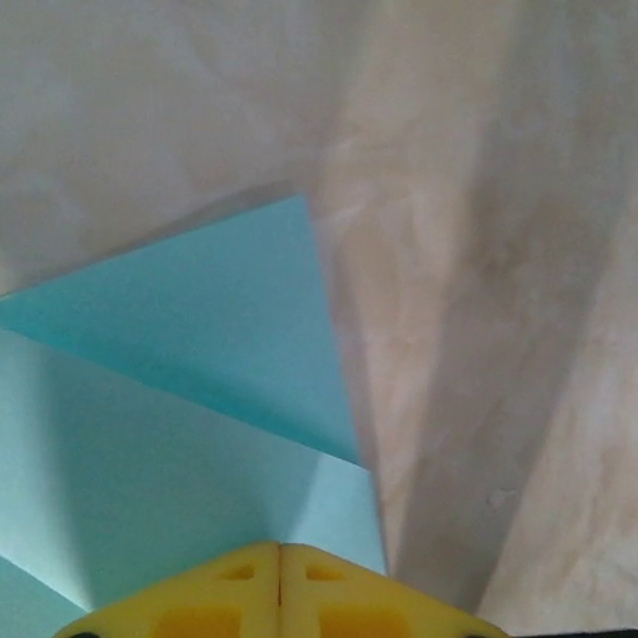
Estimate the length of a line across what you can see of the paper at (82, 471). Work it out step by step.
True span ≈ 2.8 cm
Edges: (41, 579), (120, 376)
Apparent span = √((120 - 41)² + (579 - 376)²) = 218 px
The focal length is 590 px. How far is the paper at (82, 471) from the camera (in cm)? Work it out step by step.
Distance = focal length · true span / apparent span = 590 · 2.8 / 218 = 7.6 cm
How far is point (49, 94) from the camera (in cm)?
7.9
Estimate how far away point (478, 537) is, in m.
0.167
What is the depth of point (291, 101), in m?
0.106
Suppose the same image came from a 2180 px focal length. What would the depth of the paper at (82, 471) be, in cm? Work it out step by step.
Distance = focal length · true span / apparent span = 2180 · 2.8 / 218 = 28.0 cm
